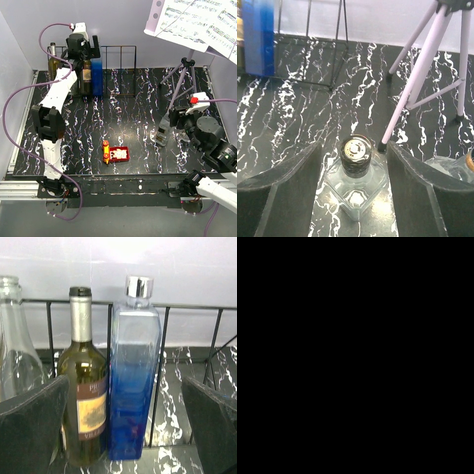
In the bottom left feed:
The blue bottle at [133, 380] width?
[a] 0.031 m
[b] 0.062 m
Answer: [b]
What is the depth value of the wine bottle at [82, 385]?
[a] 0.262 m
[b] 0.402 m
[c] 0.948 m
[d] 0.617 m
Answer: [a]
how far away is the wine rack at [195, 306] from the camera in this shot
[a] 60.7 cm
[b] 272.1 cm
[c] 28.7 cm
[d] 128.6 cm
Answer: [c]
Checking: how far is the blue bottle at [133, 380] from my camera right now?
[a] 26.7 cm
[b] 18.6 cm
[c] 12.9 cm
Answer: [a]
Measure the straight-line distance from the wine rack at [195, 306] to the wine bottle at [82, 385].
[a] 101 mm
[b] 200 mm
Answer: [b]
